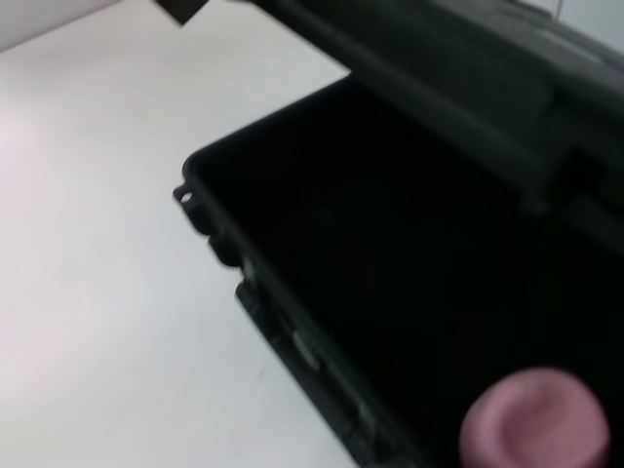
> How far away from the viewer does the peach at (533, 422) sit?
27.1cm
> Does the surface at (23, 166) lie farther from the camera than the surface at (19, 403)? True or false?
True
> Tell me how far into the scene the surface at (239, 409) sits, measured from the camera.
35.1cm
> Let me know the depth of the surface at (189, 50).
55.1cm
